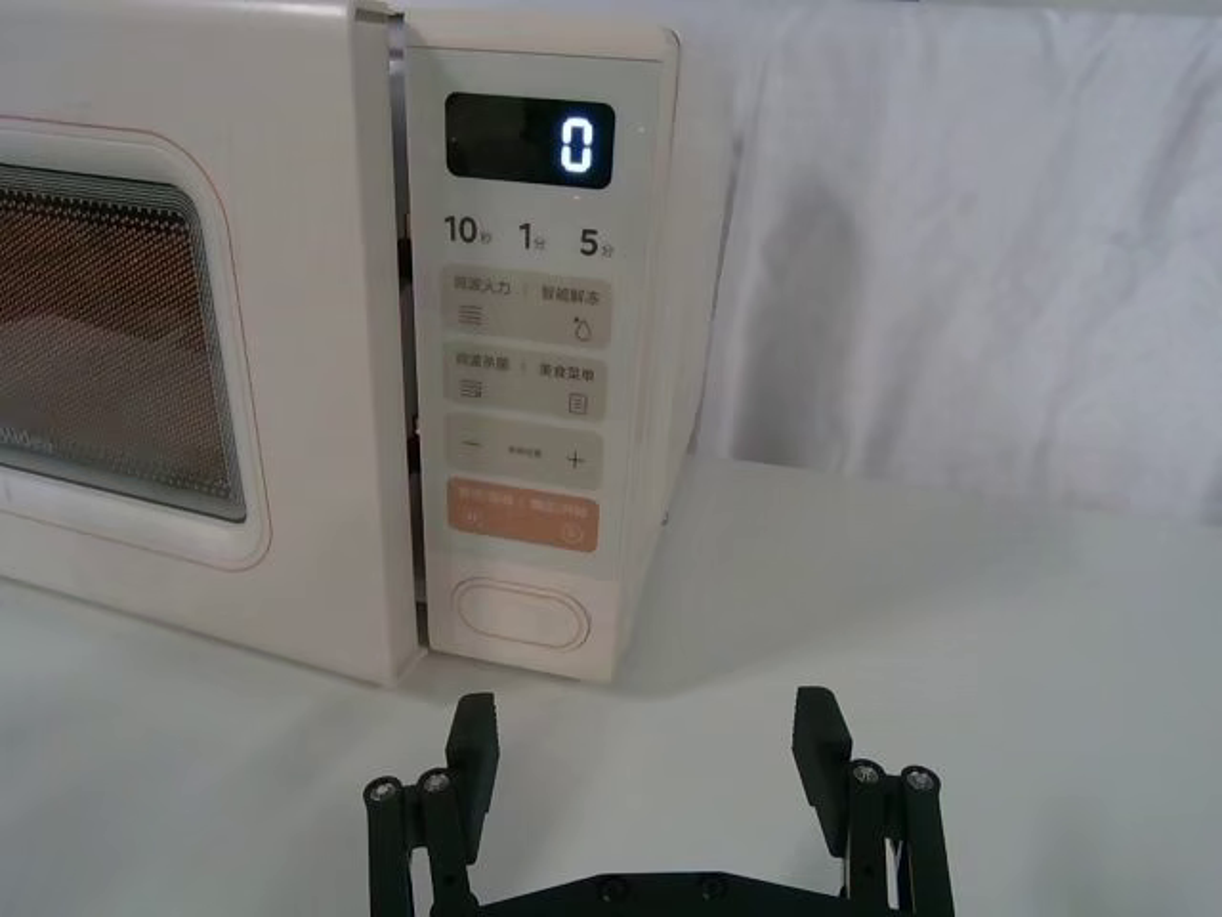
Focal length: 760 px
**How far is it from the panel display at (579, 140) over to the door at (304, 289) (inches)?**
around 4.0 in

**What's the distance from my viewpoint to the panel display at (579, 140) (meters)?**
around 0.223 m

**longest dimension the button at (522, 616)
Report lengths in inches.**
around 2.2 in

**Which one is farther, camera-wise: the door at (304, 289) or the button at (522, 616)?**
the button

